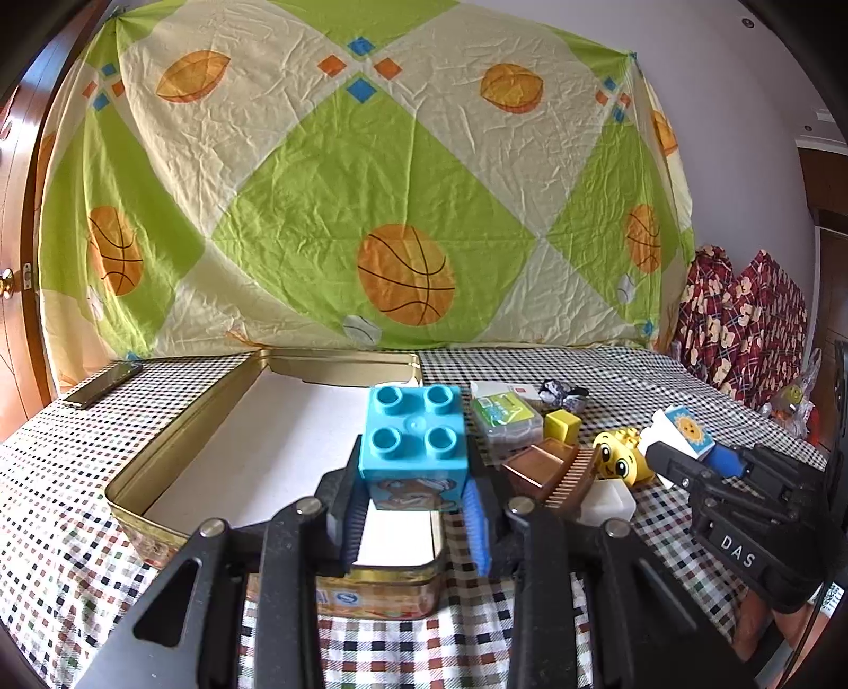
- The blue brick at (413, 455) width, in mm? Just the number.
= 31
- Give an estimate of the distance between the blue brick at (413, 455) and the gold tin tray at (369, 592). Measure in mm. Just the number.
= 81
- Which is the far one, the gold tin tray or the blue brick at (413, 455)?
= gold tin tray
